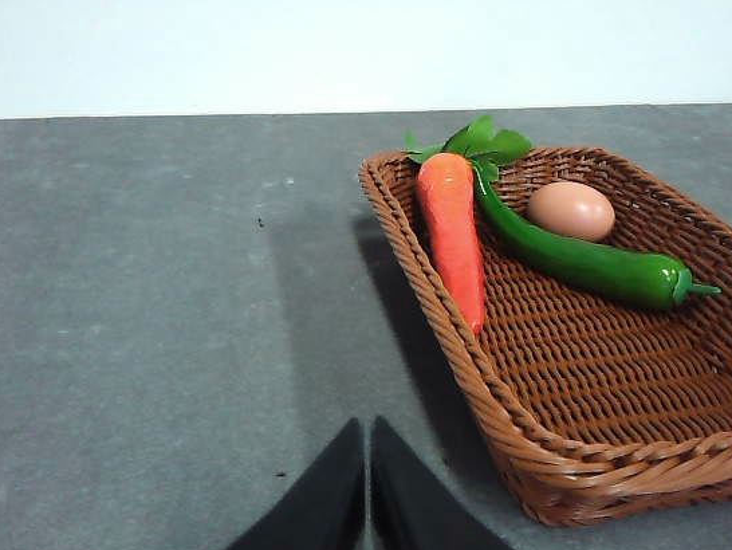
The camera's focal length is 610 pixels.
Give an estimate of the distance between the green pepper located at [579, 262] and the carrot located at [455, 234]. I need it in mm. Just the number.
78

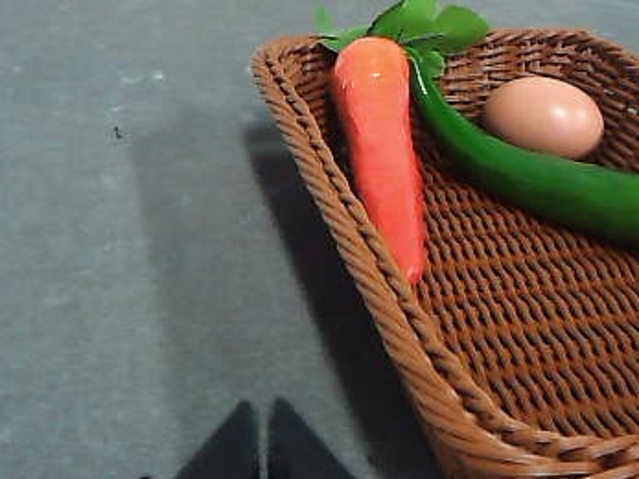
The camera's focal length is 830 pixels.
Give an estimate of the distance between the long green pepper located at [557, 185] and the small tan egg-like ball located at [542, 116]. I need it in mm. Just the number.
55

